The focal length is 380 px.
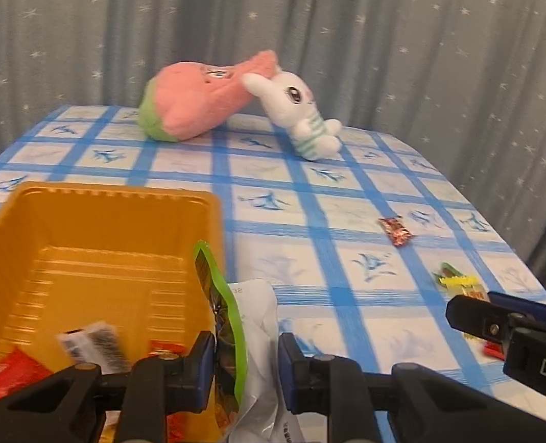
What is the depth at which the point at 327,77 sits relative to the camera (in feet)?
2.71

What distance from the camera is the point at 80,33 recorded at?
0.69 metres

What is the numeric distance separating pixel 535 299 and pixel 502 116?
79.2cm

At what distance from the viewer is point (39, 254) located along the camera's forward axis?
13.31 inches

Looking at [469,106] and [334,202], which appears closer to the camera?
[334,202]

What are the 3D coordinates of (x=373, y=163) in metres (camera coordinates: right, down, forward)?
(0.191, -0.111, 0.704)

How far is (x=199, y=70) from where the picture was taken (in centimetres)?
59.4

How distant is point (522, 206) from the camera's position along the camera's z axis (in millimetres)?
1097

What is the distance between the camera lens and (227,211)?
0.47m

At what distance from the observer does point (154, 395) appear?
0.08 metres

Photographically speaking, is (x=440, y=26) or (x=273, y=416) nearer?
(x=273, y=416)

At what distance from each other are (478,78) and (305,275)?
31.85 inches

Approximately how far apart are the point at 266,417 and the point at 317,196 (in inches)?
17.20

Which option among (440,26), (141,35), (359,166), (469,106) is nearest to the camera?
(359,166)

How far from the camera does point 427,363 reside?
319mm

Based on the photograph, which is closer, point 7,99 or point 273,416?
point 273,416

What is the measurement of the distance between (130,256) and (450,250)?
412mm

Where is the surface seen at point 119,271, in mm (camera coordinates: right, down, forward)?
(-149, 47, 349)

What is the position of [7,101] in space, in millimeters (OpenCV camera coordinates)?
(-640, -310, 737)

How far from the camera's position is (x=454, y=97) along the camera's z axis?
893mm

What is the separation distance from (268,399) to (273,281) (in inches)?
9.94

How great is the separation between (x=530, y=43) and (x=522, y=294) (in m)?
0.86

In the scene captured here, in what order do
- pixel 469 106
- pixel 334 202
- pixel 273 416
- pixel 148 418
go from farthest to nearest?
1. pixel 469 106
2. pixel 334 202
3. pixel 273 416
4. pixel 148 418
